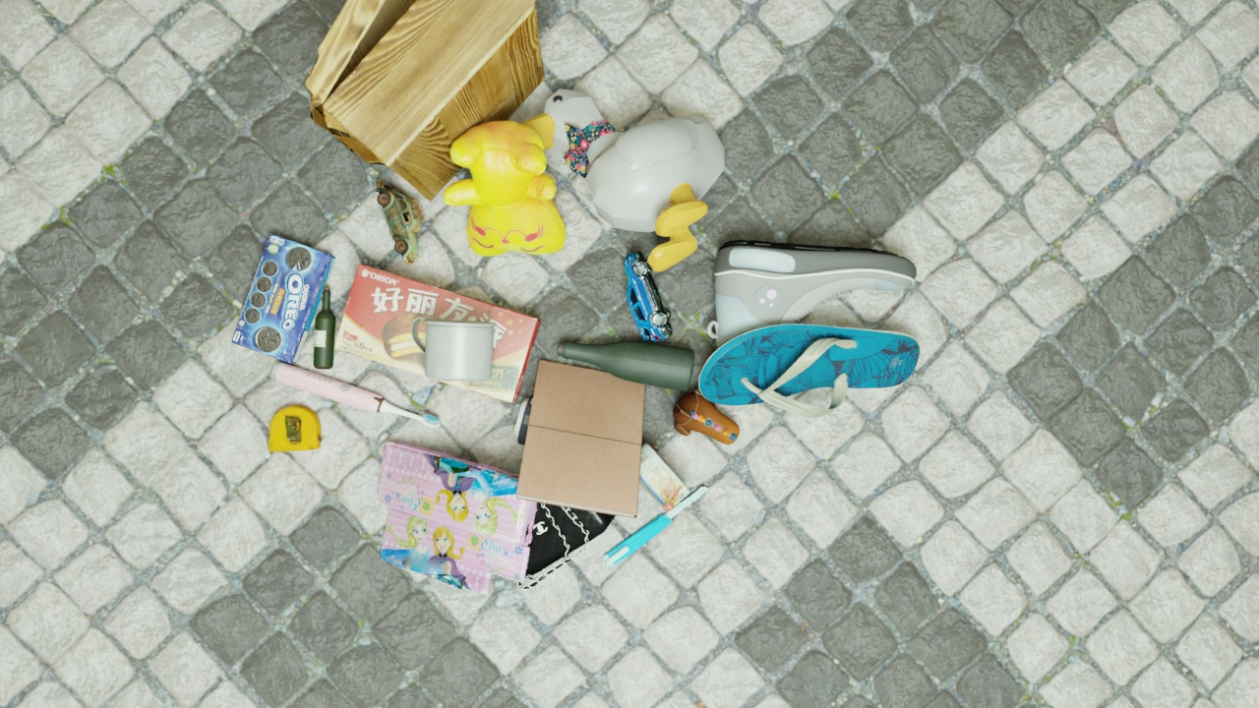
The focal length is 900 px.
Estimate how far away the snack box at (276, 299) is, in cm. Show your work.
Opposite edges: (303, 244), (265, 354)
Physical span parallel to the image plane ≈ 15.0 cm
Span in the image = √((303 − 265)² + (354 − 244)²) = 116 px
Distance = focal length × physical span ÷ span in the image = 900 × 15.0 ÷ 116 = 116.4 cm
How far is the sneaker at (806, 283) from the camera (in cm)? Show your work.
Opposite edges: (708, 325), (915, 267)
Physical span parallel to the image plane ≈ 27.5 cm
Span in the image = √((915 − 708)² + (325 − 267)²) = 215 px
Distance = focal length × physical span ÷ span in the image = 900 × 27.5 ÷ 215 = 115.1 cm
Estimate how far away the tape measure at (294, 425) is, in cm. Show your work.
Opposite edges: (268, 428), (321, 428)
Physical span parallel to the image plane ≈ 6.7 cm
Span in the image = 321 − 268 = 53 px
Distance = focal length × physical span ÷ span in the image = 900 × 6.7 ÷ 53 = 113.8 cm
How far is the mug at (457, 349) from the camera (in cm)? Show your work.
Opposite edges: (413, 337), (494, 337)
Physical span parallel to the image plane ≈ 9.7 cm
Span in the image = 494 − 413 = 81 px
Distance = focal length × physical span ÷ span in the image = 900 × 9.7 ÷ 81 = 107.8 cm
